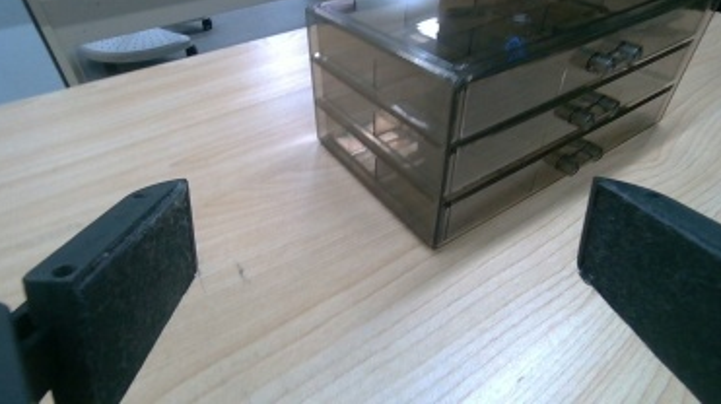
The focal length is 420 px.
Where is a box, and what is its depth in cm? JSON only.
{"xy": [498, 68], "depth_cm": 19.4}
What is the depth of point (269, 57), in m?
0.546
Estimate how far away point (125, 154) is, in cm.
43.0
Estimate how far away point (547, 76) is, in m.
0.212
